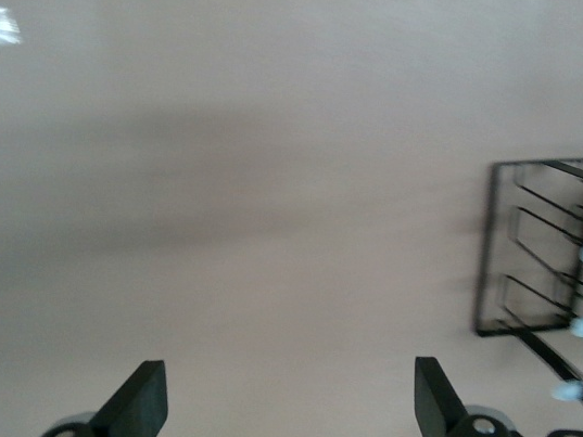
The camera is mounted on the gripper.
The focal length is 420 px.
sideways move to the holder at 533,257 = 0.272 m right
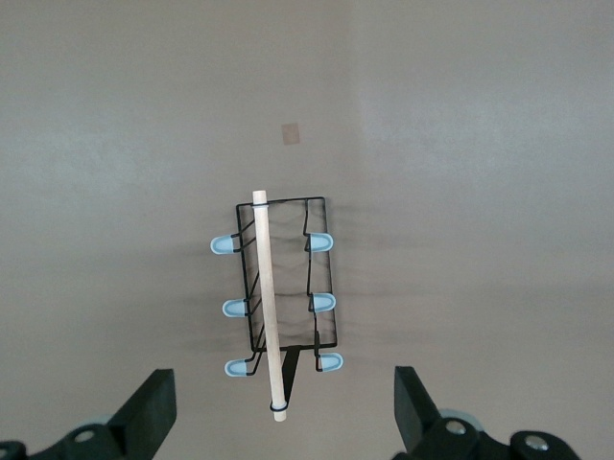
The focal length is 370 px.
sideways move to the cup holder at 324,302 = 0.026 m right
